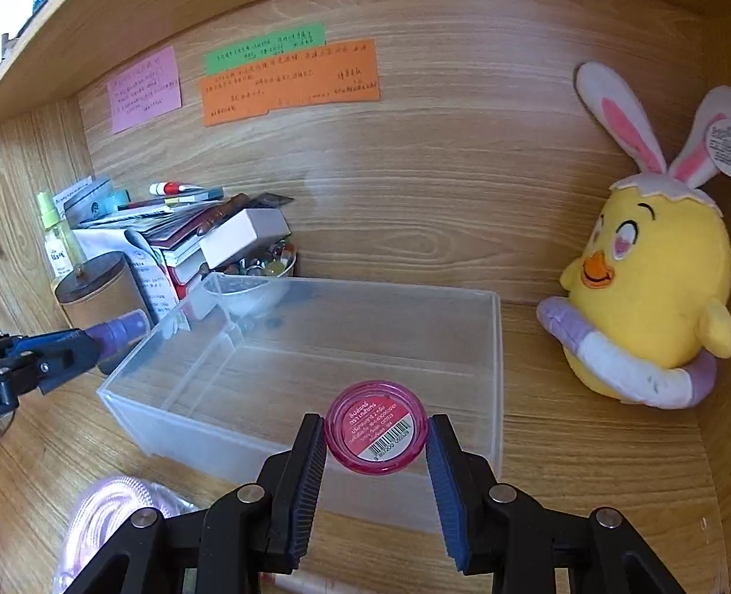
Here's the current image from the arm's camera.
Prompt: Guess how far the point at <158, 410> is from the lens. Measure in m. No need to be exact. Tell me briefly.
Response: The depth at the point at <158, 410> is 0.18 m.

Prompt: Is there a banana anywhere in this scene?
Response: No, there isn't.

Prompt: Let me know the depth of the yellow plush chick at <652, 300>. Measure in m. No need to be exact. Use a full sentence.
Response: Looking through the camera, the yellow plush chick at <652, 300> is about 0.17 m away.

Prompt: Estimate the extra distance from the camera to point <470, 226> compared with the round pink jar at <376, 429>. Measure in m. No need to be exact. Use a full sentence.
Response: Measured from the camera, point <470, 226> sits behind the round pink jar at <376, 429> by 0.23 m.

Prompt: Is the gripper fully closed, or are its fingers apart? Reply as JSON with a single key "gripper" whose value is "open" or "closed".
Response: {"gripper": "open"}

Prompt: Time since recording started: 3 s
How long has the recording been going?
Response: 3 seconds

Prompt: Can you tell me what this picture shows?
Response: A gripper holds a small round pink container in front of a clear plastic bin on a wooden surface, with a plush chick, sticky notes and a pile of papers around it.

